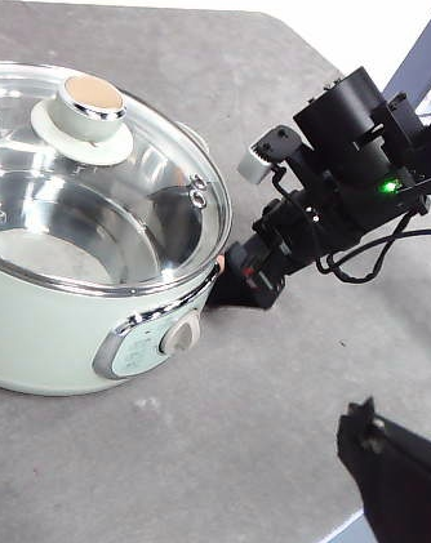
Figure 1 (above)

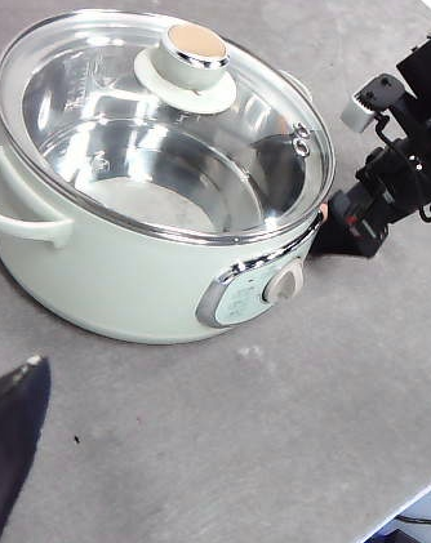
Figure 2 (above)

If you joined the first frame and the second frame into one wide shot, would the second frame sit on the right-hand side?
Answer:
no
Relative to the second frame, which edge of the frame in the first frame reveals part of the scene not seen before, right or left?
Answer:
right
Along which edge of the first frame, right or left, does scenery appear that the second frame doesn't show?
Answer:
right
